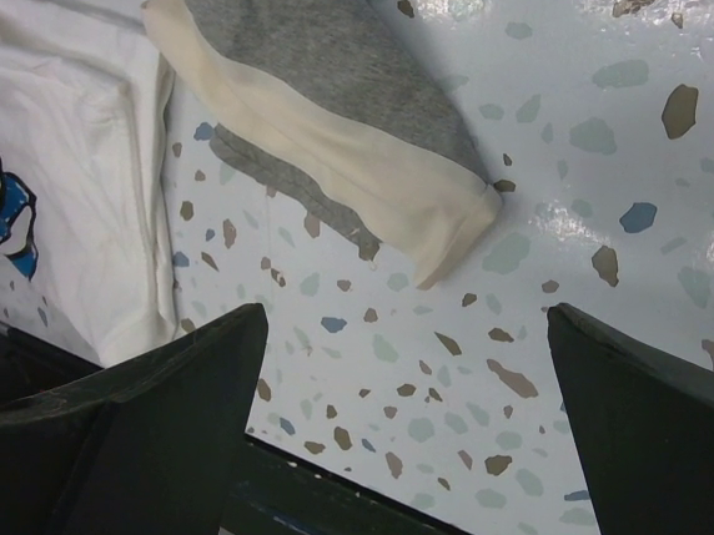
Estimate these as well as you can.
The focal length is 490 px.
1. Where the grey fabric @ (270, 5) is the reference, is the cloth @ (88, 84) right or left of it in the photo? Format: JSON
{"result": "left"}
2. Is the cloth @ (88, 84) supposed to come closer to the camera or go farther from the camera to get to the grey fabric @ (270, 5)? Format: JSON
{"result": "closer"}
